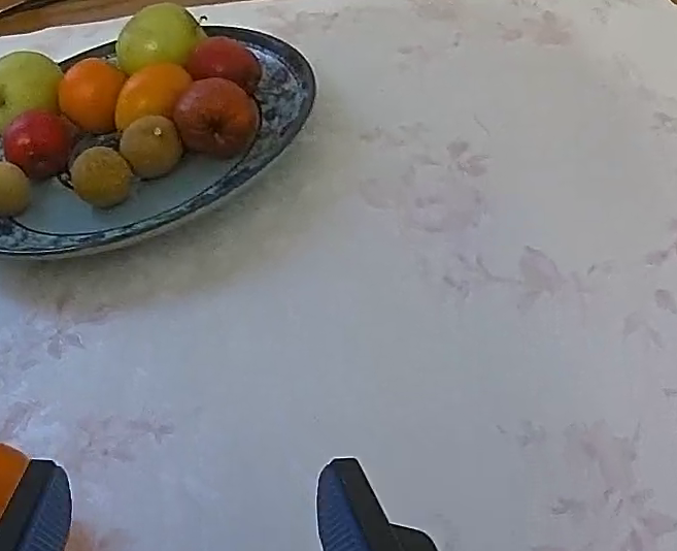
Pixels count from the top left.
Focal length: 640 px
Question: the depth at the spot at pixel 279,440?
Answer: Approx. 16.7 centimeters

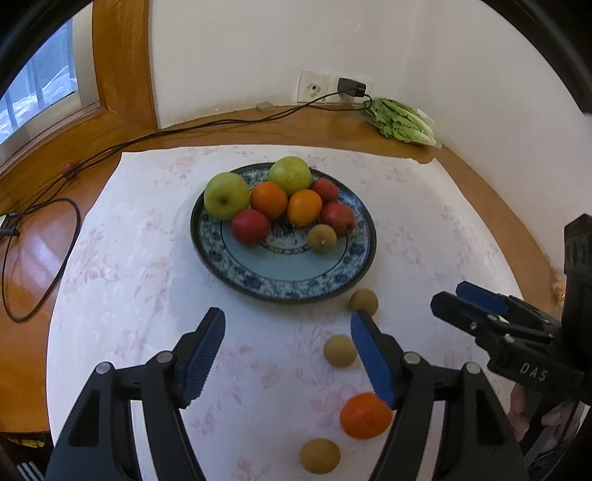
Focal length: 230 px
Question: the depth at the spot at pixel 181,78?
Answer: Approx. 29.3 centimeters

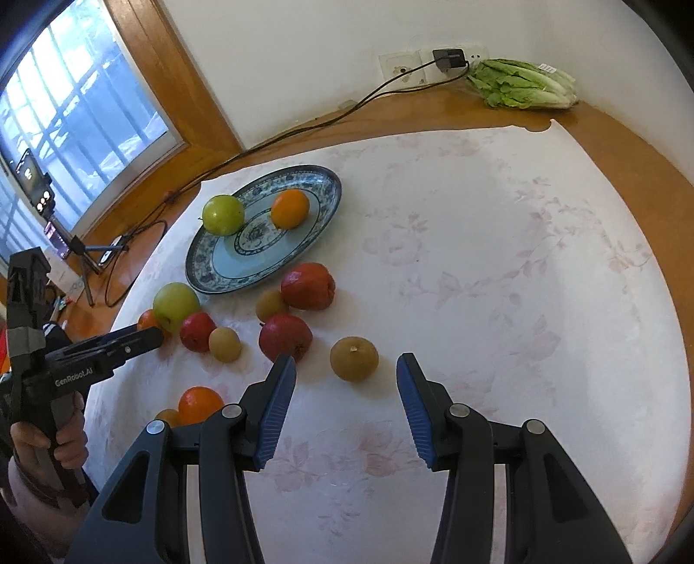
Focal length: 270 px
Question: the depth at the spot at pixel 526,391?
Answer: Approx. 10.8 centimeters

